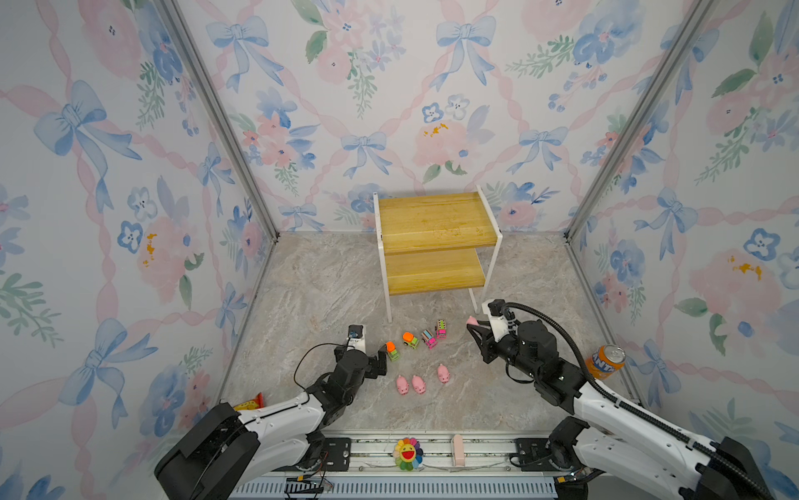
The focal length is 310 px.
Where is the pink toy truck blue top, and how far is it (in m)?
(427, 336), 0.920 m
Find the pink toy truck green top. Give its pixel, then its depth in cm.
(442, 331), 93.5 cm
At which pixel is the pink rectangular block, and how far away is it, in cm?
(460, 460), 73.2 cm
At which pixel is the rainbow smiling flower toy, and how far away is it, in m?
(408, 453), 0.754 m
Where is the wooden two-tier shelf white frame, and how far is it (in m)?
(424, 238), 0.761 m
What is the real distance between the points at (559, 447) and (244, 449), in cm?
61.2
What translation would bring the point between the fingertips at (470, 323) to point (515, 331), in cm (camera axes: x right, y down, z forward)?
9.3, 0.6, -6.3
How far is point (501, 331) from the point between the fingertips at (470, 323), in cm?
11.4
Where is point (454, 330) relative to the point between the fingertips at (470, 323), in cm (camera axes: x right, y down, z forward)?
-1.5, 5.0, 16.6
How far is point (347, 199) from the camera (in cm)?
114.3
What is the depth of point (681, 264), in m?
0.767
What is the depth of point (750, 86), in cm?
61.6
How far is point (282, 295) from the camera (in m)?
1.052
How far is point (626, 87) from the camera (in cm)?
84.0
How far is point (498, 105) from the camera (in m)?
0.882
